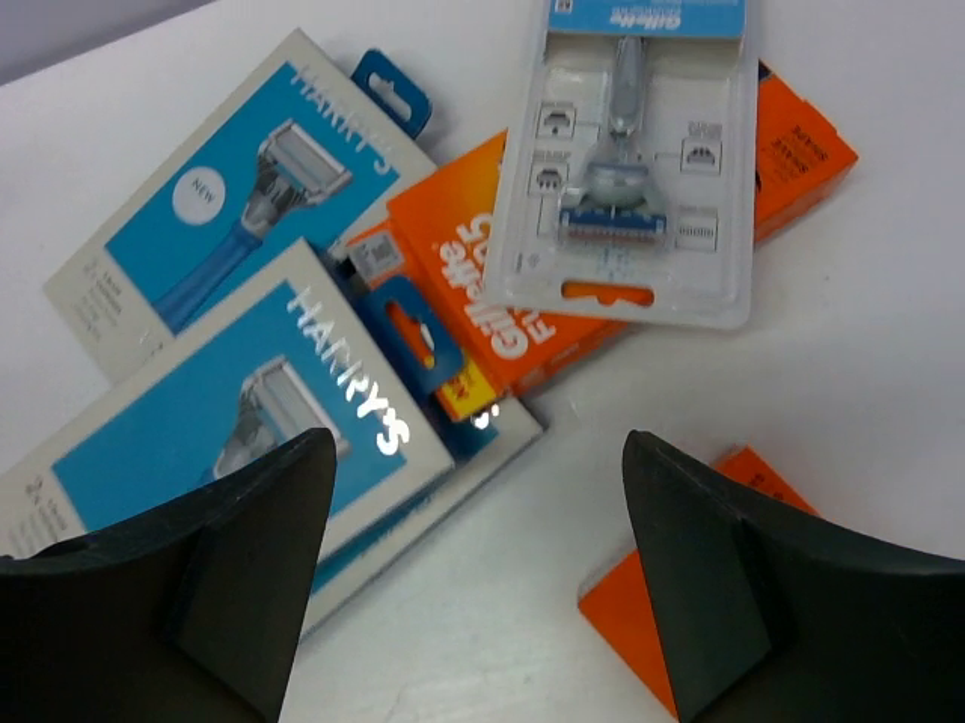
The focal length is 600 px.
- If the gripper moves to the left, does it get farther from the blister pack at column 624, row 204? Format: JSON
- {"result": true}
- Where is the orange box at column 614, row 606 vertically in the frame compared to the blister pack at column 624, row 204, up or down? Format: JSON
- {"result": "down"}
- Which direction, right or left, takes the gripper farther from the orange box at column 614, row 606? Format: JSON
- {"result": "left"}
